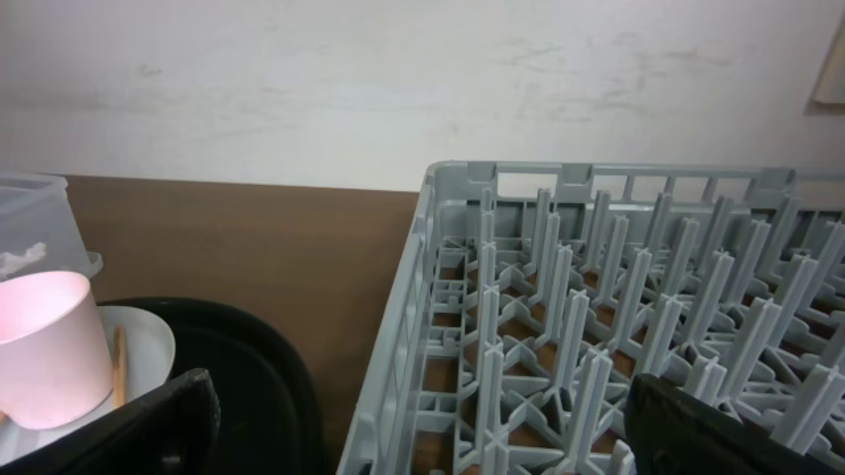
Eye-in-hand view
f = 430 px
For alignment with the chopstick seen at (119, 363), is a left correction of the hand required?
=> Yes.
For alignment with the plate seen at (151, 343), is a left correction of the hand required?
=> Yes.
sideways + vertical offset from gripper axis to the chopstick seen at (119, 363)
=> 22.5 centimetres left and 14.7 centimetres down.
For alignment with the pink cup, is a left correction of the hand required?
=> Yes.
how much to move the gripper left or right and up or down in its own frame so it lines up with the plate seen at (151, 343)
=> 21.9 centimetres left and 15.2 centimetres down.
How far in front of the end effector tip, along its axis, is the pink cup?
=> Approximately 12.8 centimetres.
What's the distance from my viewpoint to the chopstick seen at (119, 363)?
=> Approximately 31.7 centimetres.
